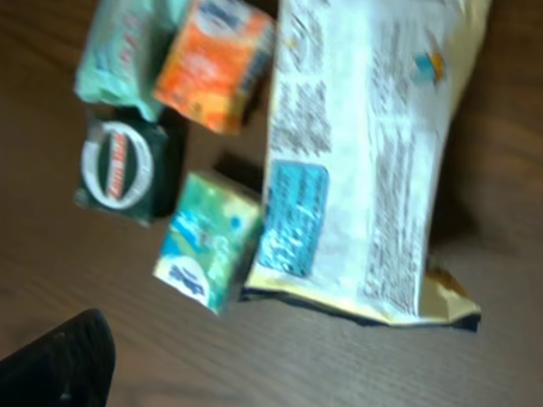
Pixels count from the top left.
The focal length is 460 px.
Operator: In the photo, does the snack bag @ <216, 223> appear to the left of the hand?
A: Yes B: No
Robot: A
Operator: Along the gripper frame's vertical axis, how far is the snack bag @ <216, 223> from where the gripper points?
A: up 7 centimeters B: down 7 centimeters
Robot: B
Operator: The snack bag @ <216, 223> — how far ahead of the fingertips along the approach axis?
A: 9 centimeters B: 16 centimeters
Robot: B
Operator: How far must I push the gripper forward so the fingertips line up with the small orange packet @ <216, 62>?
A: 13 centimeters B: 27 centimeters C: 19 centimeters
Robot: C
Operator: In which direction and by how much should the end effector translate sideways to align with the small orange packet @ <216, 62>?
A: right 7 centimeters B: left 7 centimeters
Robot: B
